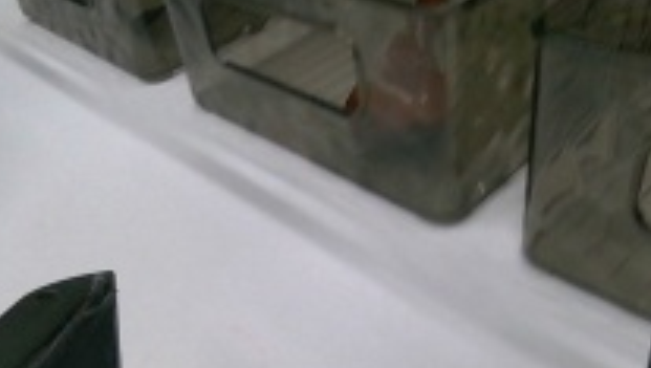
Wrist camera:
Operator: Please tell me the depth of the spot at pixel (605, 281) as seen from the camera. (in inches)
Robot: Estimated at 7.5 in.
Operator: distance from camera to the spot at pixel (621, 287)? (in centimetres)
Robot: Maybe 18.9 cm.
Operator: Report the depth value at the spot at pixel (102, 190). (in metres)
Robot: The depth is 0.278 m.
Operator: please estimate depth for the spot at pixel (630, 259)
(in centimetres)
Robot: Estimated at 18.1 cm.
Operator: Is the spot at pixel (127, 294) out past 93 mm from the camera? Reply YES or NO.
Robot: YES
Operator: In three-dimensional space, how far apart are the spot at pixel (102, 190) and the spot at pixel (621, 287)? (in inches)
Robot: Best guess: 7.7 in.
